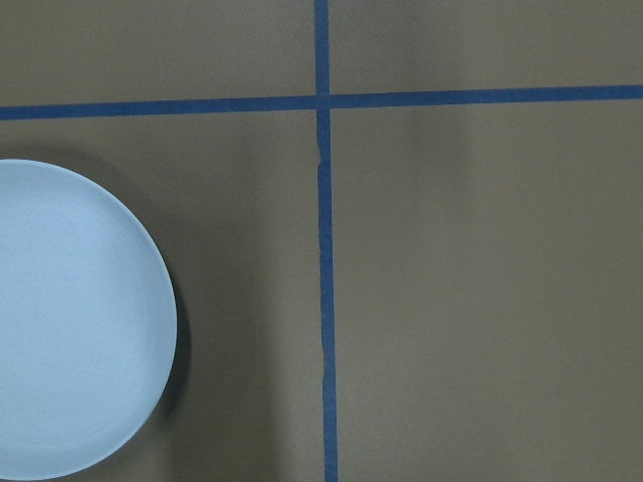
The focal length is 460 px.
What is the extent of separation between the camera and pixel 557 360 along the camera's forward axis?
346mm

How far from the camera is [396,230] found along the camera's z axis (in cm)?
34.5

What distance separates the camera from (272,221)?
1.138ft

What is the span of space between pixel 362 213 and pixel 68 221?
0.715 feet

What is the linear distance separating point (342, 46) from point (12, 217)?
0.275m

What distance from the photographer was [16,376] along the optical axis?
351 mm

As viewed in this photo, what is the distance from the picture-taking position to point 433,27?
0.340 meters

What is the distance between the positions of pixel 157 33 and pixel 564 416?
41.7cm

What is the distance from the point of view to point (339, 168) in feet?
1.131

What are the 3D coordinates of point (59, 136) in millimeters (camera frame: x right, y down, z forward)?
(-198, -78, 348)

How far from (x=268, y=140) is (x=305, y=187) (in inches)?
1.75

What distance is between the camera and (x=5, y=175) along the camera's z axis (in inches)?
12.89

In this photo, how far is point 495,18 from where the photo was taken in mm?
339

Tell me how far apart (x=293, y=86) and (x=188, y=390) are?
24.2 centimetres

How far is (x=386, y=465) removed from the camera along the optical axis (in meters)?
0.351

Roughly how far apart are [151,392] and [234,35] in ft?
0.879

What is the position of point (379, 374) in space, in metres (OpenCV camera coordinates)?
(0.042, 0.101, 0.349)

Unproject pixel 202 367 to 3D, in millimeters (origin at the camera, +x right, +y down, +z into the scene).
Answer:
(-91, 97, 352)
